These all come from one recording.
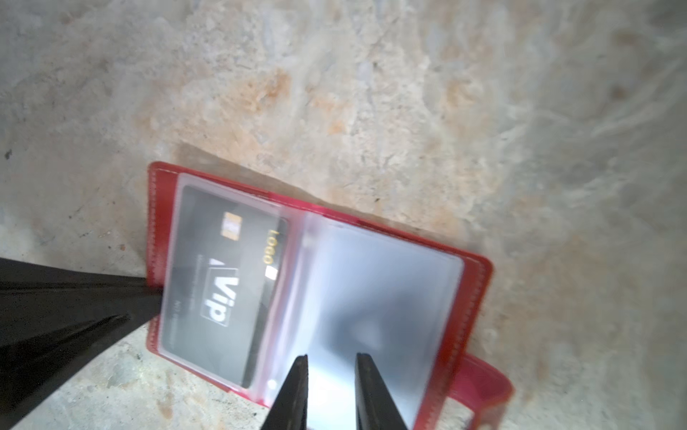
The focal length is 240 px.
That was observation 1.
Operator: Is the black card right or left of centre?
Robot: left
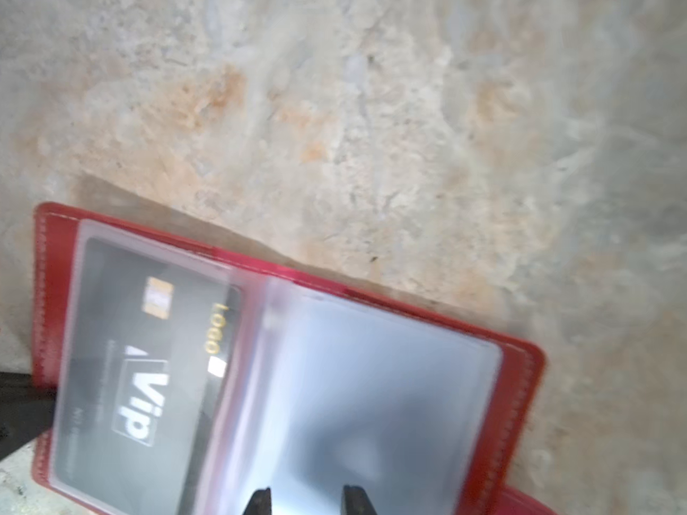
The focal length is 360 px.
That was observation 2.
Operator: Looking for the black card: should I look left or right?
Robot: left
